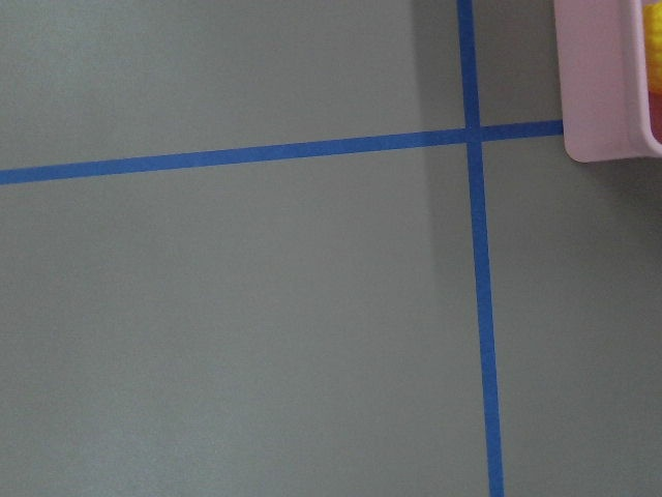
Q: How far does point [456, 413] lie from the point of view of this shot? Tell me briefly.
A: 0.333 m.
Q: What distance is there between point [393, 413] and point [456, 413]? Tell me briefly.
A: Roughly 0.043 m.
Q: Which is at less depth: point [352, 330] or point [587, 145]? Tell me briefly.
A: Point [587, 145], I think.
Q: From the camera, how far is point [426, 355]? Tell me briefly.
A: Roughly 0.331 m from the viewpoint.
Q: Find the depth of point [147, 454]. Tell me briefly.
A: It's 0.343 m away.
Q: How far from the camera would you say point [609, 186] is? Tell me briefly.
A: Roughly 0.319 m from the viewpoint.
Q: depth from camera for point [393, 413]
Tell me briefly.
A: I'd say 0.334 m.
